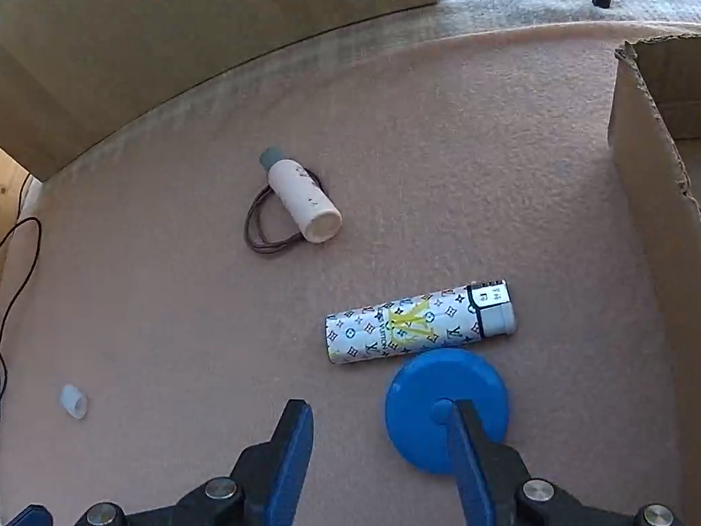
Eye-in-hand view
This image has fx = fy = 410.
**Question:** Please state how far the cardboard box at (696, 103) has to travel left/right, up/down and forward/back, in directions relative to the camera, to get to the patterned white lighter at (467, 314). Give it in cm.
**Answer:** Left 10.4 centimeters / down 9.1 centimeters / forward 3.7 centimeters.

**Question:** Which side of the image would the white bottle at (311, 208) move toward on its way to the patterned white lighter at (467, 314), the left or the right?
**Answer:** Right.

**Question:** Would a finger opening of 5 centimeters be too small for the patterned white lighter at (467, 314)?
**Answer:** No.

